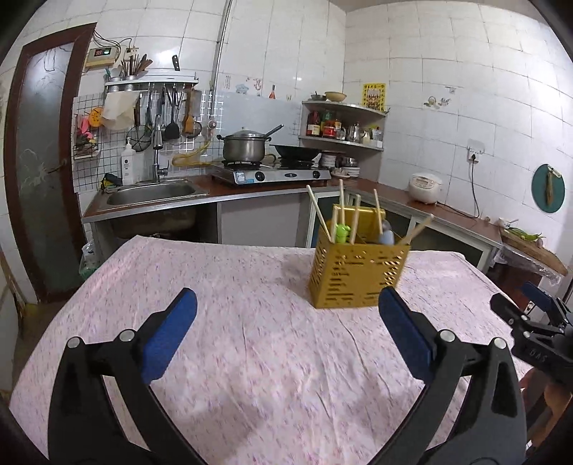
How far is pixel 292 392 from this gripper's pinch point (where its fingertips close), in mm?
181

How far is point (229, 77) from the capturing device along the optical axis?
1226 mm

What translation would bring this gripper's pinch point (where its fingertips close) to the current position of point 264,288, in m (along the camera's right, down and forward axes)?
(-0.040, 0.074, 0.262)

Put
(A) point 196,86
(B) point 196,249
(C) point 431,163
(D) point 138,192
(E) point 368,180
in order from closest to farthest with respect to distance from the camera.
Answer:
(B) point 196,249, (D) point 138,192, (A) point 196,86, (C) point 431,163, (E) point 368,180

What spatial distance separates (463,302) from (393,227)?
3.090 ft

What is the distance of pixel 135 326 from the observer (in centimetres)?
25.2

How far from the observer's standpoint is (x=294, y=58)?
1453 millimetres

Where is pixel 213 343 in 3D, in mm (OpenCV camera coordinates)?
(-100, 159, 263)

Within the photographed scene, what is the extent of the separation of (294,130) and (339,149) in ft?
1.71

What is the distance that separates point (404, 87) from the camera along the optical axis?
1.41 m

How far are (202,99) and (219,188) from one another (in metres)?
0.67

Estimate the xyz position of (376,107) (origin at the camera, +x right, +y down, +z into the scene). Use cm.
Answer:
(81.9, -109.8, 167.1)

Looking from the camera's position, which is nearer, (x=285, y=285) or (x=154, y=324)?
(x=154, y=324)

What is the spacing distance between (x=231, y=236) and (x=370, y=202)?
878mm

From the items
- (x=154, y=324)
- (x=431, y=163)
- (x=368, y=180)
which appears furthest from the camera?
(x=368, y=180)

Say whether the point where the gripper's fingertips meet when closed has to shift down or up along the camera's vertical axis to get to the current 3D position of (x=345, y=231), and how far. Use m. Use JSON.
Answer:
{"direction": "up", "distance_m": 0.030}

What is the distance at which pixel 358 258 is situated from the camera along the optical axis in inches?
13.00

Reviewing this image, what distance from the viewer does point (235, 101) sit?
1330 mm

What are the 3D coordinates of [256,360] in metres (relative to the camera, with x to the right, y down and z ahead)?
(-0.039, 0.173, 0.250)

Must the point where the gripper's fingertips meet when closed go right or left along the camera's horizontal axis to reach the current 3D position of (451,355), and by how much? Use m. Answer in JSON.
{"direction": "right", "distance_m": 0.058}

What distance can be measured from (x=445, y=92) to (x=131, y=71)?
2.15 m

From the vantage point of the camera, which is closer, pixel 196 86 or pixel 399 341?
pixel 399 341

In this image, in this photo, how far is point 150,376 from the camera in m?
0.06

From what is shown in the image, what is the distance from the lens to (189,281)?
1.252ft

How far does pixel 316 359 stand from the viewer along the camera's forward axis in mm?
262

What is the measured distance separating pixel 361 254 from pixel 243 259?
261 mm

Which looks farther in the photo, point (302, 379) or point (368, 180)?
point (368, 180)
